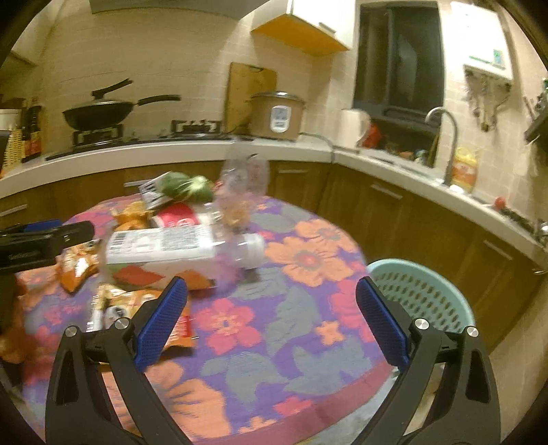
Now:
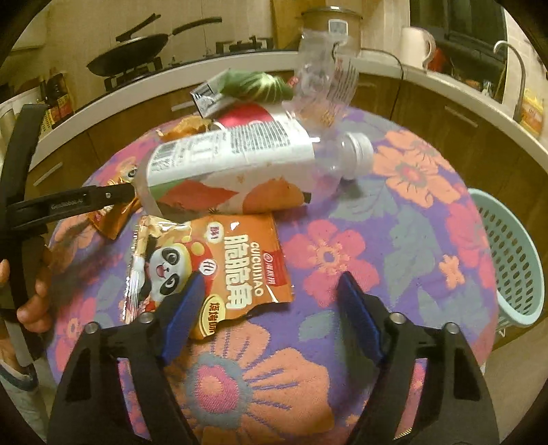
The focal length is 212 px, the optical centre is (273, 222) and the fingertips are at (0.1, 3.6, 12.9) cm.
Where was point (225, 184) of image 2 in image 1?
[156, 270]
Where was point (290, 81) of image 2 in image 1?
[217, 183]
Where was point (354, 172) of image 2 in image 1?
[251, 265]
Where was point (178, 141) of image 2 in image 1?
[128, 233]
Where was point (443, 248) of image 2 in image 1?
[324, 316]
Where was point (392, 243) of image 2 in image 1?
[276, 315]
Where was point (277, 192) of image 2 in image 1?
[190, 279]
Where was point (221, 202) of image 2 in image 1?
[153, 281]
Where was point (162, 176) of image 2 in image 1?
[116, 259]
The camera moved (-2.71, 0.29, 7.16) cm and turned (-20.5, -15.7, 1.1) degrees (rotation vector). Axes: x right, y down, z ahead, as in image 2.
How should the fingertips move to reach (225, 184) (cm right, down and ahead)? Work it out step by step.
Same point in image 1: (156, 270)
Lens distortion: too large to triangulate
Depth by eye ≈ 12.9 cm
Right of the camera = (x − centre x) × depth ÷ focal length = (225 − 273) × 12.9 ÷ 212 = -2.9 cm
Down from the camera = (y − centre y) × depth ÷ focal length = (184 − 222) × 12.9 ÷ 212 = -2.3 cm
From the fingertips = (right, down, depth) − fingertips = (-2.9, -2.3, 12.9) − (0.1, 3.6, 12.9) = (-3.0, -5.9, 0.0) cm
Would closing now pinch that exact spot? no
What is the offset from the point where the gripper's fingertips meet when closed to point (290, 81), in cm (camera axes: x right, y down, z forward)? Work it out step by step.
Same point in image 1: (217, 183)
Lens distortion: too large to triangulate
Depth by eye ≈ 21.5 cm
Right of the camera ≈ 2.1 cm
Down from the camera ≈ -17.2 cm
From the fingertips = (right, down, depth) − fingertips = (2.1, -17.2, 21.5) − (0.1, 3.6, 12.9) = (2.0, -20.8, 8.6) cm
Would closing now pinch that exact spot? no
